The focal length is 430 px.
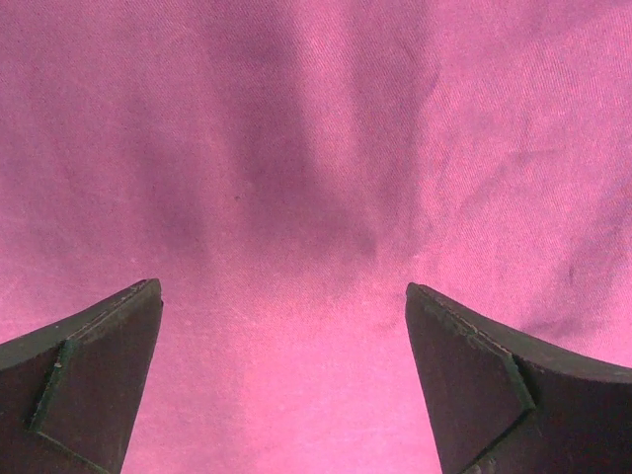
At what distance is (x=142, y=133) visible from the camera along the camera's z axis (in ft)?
0.469

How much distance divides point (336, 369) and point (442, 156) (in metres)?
0.101

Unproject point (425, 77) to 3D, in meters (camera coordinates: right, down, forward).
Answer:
(0.036, -0.053, 0.144)

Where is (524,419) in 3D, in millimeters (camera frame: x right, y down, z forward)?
(37, 32, 78)

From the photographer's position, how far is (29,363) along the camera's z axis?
7.3 centimetres

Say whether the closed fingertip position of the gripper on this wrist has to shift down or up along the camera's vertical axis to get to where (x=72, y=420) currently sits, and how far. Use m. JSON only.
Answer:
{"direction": "down", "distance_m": 0.020}

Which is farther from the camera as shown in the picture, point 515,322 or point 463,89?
point 515,322

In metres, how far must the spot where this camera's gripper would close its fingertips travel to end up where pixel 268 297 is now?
0.026

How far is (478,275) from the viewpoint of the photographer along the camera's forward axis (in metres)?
0.176

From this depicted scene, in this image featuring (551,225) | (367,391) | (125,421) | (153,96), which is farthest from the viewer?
(367,391)

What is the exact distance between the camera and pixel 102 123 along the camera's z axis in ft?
0.461

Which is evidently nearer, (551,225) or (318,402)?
(551,225)

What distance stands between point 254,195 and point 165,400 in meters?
0.107

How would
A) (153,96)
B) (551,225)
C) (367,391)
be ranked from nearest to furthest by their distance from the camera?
(153,96) → (551,225) → (367,391)

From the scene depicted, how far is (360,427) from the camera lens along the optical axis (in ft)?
0.671

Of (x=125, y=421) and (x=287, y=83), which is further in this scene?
(x=287, y=83)

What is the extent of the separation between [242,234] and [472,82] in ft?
0.316

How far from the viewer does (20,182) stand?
146mm

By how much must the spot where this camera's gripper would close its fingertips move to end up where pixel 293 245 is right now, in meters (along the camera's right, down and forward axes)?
(0.003, -0.016, 0.015)

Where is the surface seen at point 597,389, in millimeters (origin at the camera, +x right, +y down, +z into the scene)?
(38, 21, 60)

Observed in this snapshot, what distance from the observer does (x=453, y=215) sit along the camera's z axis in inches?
6.49

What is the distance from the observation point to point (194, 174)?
150 mm

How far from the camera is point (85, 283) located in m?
0.163

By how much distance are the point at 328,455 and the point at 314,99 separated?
0.169m

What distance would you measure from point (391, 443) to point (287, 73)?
17.7 centimetres

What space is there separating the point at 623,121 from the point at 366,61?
0.094 meters

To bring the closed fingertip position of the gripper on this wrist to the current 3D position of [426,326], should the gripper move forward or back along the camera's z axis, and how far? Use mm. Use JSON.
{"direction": "back", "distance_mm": 19}
